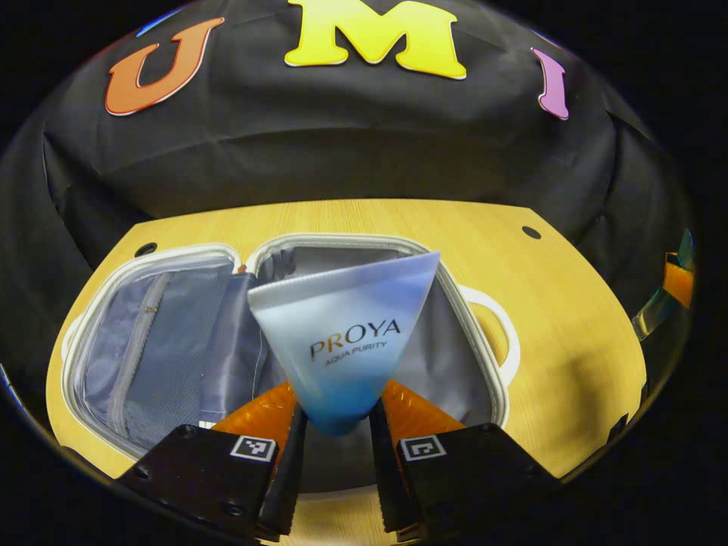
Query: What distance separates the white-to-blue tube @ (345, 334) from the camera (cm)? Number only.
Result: 7.0
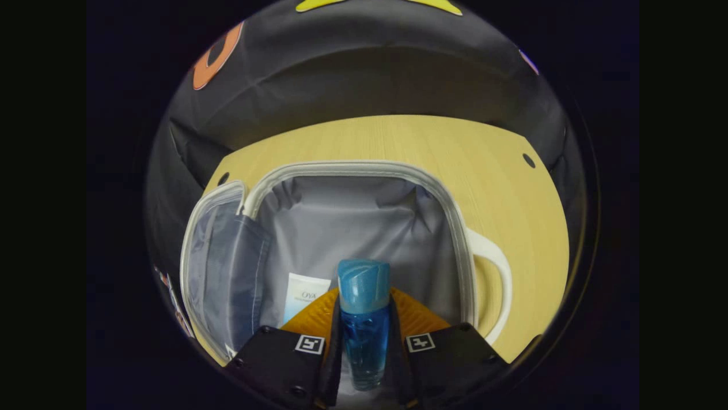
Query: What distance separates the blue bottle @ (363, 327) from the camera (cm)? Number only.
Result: 9.3
